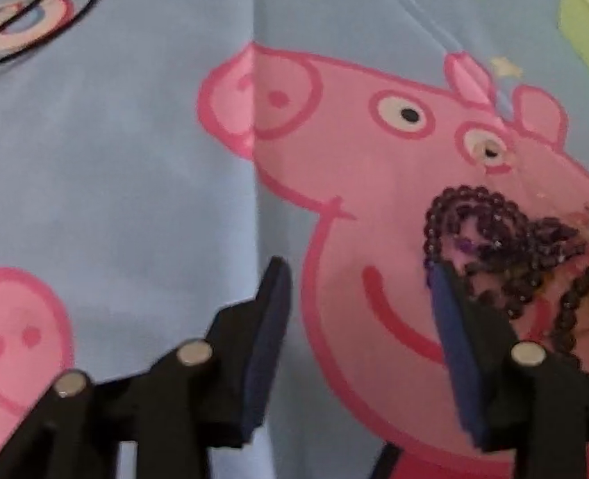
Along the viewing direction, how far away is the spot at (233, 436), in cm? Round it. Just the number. 7
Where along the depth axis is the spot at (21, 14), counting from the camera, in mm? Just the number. 208
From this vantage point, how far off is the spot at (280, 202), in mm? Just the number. 165
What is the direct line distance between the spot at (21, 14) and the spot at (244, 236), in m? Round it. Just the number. 0.22
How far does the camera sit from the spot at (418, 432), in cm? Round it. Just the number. 13
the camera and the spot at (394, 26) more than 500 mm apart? no
